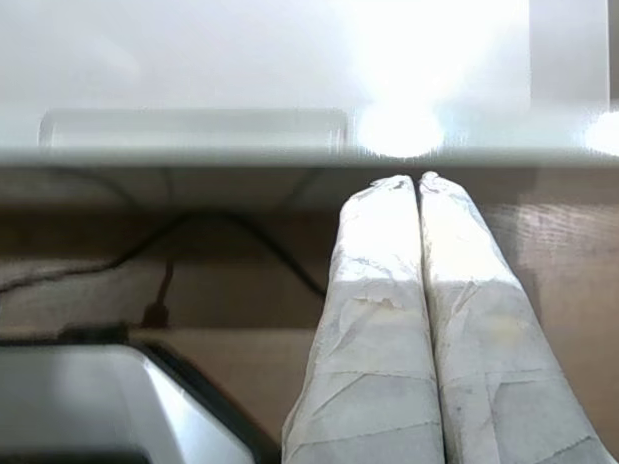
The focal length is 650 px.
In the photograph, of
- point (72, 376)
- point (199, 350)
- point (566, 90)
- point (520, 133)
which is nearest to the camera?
point (520, 133)

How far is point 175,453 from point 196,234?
337 mm

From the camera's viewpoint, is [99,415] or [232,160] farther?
[99,415]

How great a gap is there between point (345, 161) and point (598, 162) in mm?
98

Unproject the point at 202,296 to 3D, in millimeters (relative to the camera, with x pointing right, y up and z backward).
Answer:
(-138, -84, -844)

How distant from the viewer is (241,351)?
2.735 ft

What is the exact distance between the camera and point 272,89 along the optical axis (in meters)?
0.450

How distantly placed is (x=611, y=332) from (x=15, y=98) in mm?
713

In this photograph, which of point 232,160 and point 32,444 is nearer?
point 232,160

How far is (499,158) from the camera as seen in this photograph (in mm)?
241

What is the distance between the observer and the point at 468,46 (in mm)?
441

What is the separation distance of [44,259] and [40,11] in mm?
469

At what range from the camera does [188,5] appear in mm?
459

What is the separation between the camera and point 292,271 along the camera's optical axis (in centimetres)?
83.7

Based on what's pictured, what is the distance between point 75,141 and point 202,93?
0.690 feet

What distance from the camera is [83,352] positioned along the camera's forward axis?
593 mm

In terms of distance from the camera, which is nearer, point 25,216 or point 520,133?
point 520,133

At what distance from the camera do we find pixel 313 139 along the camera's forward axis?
24.6cm

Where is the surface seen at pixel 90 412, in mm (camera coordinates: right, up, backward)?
(-196, -163, -588)

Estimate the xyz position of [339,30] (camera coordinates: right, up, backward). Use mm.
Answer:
(21, 141, -449)

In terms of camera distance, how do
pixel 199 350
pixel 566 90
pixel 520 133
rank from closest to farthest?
pixel 520 133
pixel 566 90
pixel 199 350

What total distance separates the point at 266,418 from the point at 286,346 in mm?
95

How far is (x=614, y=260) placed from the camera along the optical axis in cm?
79.9
